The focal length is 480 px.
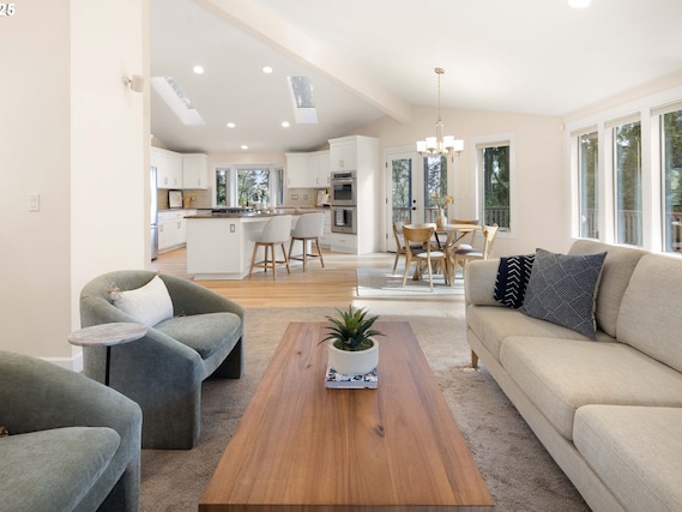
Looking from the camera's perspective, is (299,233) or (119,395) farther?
(299,233)

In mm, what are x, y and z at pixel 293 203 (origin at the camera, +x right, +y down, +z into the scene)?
(-1224, -1348, 12391)

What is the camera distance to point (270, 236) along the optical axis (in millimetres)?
7222

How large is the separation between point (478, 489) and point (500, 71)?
231 inches

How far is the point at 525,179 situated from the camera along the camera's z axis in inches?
306

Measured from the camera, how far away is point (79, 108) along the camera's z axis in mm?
3281

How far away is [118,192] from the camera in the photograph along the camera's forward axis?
12.4 ft

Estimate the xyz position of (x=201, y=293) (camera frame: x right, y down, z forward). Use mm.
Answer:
(-892, 238, 3115)

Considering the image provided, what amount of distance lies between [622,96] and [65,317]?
6.02 meters

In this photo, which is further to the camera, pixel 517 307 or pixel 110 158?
pixel 110 158

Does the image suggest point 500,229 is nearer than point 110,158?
No

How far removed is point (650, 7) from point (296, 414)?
403cm

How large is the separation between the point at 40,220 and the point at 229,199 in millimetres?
9607

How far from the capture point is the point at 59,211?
319 cm

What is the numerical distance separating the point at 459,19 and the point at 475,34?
361mm

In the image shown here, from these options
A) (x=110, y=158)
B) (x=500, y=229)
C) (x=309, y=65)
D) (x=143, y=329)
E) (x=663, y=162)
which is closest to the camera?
(x=143, y=329)

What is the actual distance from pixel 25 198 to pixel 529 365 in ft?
10.4

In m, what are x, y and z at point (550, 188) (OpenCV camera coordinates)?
(3.26, -1.04, 7.50)

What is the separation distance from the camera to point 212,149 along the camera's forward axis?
12270mm

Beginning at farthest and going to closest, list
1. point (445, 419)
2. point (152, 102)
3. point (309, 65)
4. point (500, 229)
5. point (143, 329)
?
point (152, 102) > point (500, 229) > point (309, 65) > point (143, 329) > point (445, 419)

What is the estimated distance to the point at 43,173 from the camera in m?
3.17

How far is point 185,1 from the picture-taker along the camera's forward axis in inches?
233

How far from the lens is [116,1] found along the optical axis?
3.72 meters
